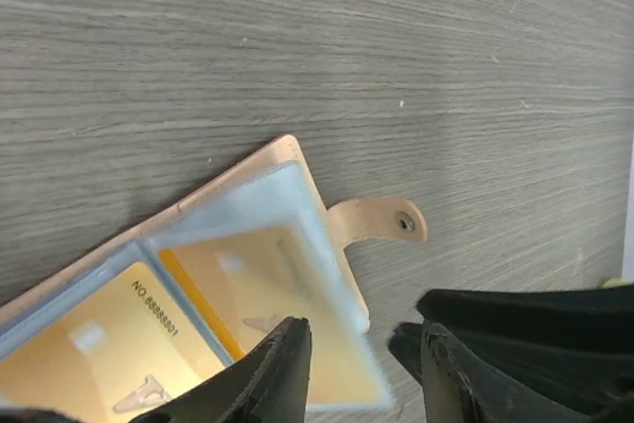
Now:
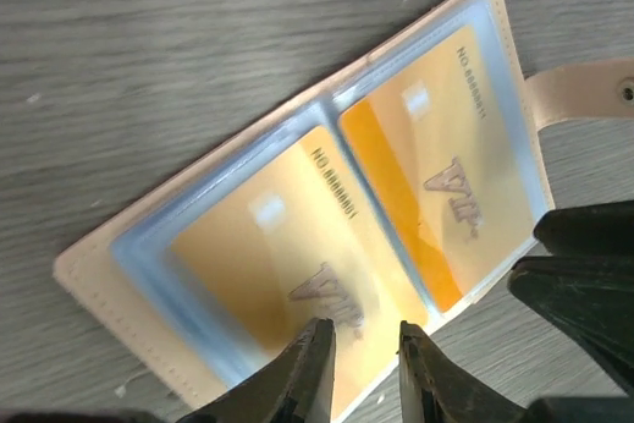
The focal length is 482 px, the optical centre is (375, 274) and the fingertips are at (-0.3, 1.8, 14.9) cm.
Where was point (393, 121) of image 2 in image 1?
[209, 257]
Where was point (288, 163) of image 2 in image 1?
[107, 295]
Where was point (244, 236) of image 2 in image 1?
[64, 361]
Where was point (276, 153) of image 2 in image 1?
[94, 288]
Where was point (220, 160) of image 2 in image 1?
[34, 299]
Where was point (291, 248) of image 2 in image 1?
[113, 367]
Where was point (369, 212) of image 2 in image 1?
[192, 328]
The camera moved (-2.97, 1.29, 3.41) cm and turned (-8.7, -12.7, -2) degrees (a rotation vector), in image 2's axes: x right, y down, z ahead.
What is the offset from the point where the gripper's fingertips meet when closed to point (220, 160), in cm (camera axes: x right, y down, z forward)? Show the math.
In image 1: (34, 299)
Lens distortion: small
Without the rotation = (34, 299) rotated by (8.7, 12.7, 2) degrees = (174, 218)
Shift in y = 218 − 160 = 58 px
Pixels from centre = 218 − 274 = -56 px
Depth = (focal length × move down − pixels from centre × move ahead) / shift = (482 × 1.29 − (-56) × 3.41) / 58 = (621.78 − (-190.96)) / 58 = 812.74 / 58 = 14.0 cm
Right of the camera = (x − centre x) × depth / focal length = (220 − 375) × 14.0 / 482 = -4.5 cm
Down from the camera = (y − centre y) × depth / focal length = (160 − 274) × 14.0 / 482 = -3.3 cm
Offset = (right, down, depth) − fingertips = (-4.5, -3.3, 14.0) − (-0.3, 1.8, 14.9) = (-4.2, -5.1, -0.9) cm
Would the fingertips close on that exact spot? no
